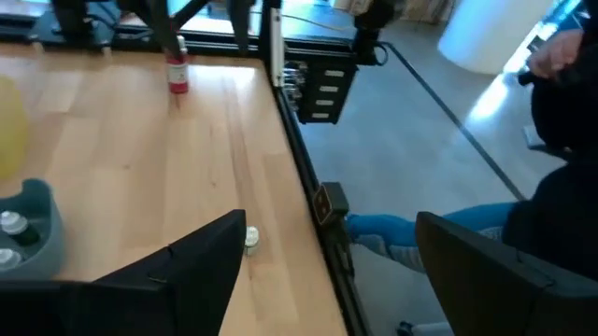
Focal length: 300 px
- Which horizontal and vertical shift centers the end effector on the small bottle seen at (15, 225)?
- 294 millimeters to the left and 96 millimeters down, then it's aligned.
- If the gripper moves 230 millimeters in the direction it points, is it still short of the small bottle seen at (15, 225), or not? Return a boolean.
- false
